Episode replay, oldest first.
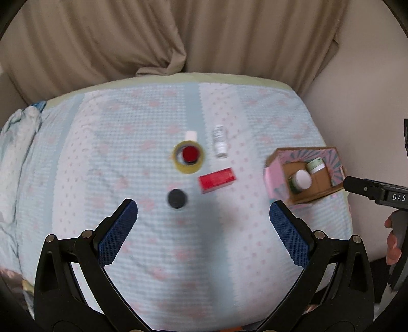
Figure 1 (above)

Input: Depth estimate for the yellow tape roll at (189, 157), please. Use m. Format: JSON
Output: {"answer_m": 0.466}
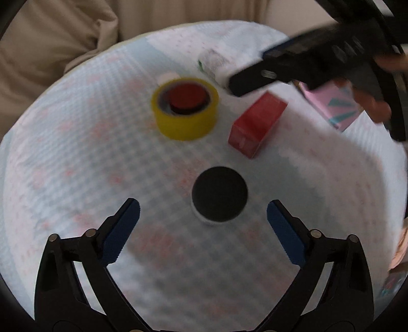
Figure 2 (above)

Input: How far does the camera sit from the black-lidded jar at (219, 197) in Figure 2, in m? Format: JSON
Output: {"answer_m": 0.139}
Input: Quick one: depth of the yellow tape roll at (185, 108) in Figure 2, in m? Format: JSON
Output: {"answer_m": 0.198}
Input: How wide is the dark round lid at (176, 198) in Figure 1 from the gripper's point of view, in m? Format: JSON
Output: {"answer_m": 0.053}
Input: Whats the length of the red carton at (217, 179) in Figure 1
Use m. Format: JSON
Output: {"answer_m": 0.102}
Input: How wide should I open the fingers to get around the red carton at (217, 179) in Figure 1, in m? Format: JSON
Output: {"answer_m": 0.045}
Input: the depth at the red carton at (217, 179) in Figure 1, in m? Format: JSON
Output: {"answer_m": 0.439}
